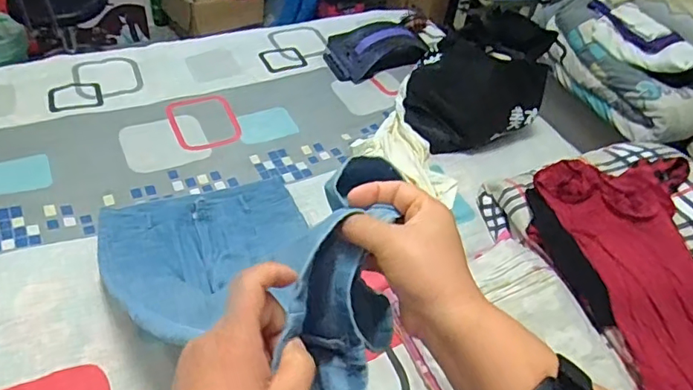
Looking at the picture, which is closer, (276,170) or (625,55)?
(276,170)

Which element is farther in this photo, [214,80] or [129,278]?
[214,80]

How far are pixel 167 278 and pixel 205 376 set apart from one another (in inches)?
31.34

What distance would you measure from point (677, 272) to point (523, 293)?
0.928 ft

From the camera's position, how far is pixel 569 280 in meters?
1.018

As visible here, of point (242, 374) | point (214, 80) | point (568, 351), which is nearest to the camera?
point (242, 374)

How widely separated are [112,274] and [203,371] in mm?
832

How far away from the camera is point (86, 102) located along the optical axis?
4.784 feet

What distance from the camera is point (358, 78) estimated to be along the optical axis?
168.4 cm

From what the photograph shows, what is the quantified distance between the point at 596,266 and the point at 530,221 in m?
0.169

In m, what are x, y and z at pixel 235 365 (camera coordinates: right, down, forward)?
(-0.060, 0.092, 0.285)

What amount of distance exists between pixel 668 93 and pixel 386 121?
987mm

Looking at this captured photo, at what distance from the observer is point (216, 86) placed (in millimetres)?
1600

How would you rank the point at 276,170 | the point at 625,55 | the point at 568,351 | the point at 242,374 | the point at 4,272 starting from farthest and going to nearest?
the point at 625,55 → the point at 276,170 → the point at 4,272 → the point at 568,351 → the point at 242,374

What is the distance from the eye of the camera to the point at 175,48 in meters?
1.687

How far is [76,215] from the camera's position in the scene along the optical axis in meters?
1.176

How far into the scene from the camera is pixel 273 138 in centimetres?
143.7

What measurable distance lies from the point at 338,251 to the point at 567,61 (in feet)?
6.347

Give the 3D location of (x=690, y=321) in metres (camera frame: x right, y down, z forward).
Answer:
(0.621, 0.229, 0.955)

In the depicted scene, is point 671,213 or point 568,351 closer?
point 568,351

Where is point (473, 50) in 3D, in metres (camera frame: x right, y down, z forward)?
(0.310, -0.354, 1.294)

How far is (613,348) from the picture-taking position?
3.099 ft

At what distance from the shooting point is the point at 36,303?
100.2 cm
